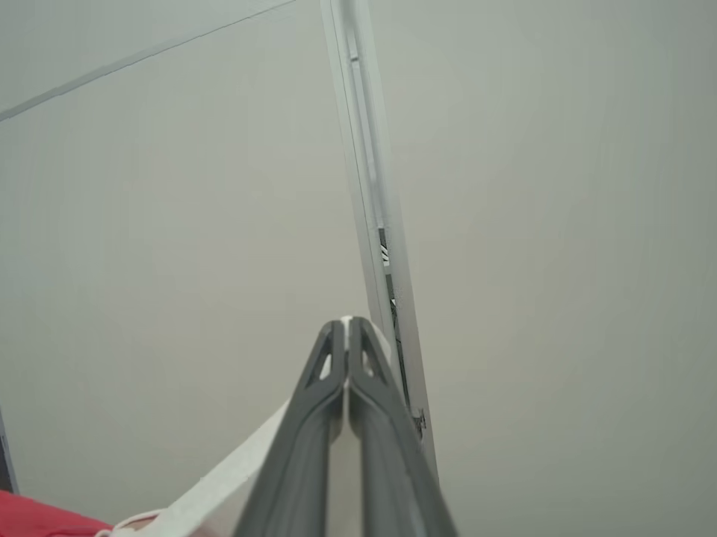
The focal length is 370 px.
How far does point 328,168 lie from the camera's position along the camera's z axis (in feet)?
2.165

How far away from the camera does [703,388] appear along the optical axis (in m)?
0.508

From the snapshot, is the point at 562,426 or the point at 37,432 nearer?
the point at 562,426

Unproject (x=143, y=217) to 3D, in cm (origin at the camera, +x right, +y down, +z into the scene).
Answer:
(-44.6, -10.6, 75.4)

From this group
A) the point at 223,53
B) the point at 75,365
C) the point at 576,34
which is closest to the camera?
the point at 576,34

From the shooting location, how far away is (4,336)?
0.843 meters

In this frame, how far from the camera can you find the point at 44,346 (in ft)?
2.658

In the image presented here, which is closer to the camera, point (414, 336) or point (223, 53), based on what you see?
point (414, 336)

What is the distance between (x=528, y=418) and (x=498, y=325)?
15.2 centimetres

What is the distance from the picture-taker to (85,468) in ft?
2.492

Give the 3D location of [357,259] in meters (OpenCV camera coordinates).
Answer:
(-0.003, -0.014, 0.651)

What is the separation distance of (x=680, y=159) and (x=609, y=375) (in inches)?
12.57

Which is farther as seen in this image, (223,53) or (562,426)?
(223,53)

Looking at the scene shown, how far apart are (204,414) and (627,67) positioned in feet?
2.951

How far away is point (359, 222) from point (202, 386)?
44.8cm

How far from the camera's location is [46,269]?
2.682 ft

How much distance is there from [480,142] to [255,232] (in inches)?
16.34

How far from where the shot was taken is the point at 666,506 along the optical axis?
1.659ft

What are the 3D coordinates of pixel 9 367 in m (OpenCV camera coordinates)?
(-0.858, 0.240, 0.834)

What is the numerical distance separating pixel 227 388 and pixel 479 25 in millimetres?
752

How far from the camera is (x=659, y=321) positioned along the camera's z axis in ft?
1.740

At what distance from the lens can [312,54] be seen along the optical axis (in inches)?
26.02

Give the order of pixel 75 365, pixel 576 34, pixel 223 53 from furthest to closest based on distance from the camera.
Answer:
pixel 75 365, pixel 223 53, pixel 576 34
